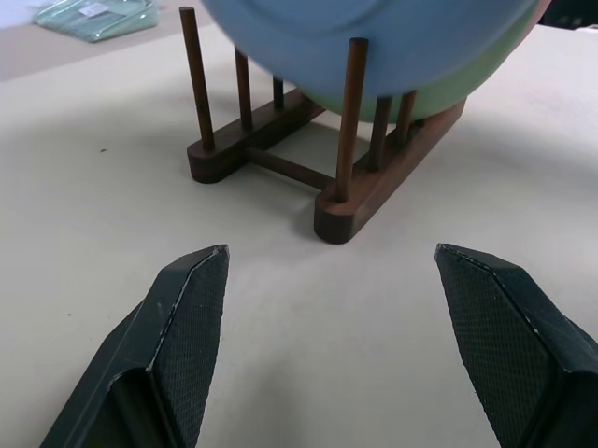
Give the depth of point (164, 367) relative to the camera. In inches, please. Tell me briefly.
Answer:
Estimated at 2.4 inches.
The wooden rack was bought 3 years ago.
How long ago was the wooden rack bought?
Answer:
The wooden rack was bought 3 years ago.
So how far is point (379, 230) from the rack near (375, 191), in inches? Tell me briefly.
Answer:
They're about 0.9 inches apart.
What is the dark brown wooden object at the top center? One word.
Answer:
Rack
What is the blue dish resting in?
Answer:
The blue dish is resting in a dark wooden rack.
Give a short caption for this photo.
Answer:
Colorful dishes in a wooden rack
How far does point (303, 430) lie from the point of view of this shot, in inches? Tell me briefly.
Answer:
4.8 inches.
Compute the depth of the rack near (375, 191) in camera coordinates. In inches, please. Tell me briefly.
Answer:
Its depth is about 7.9 inches.
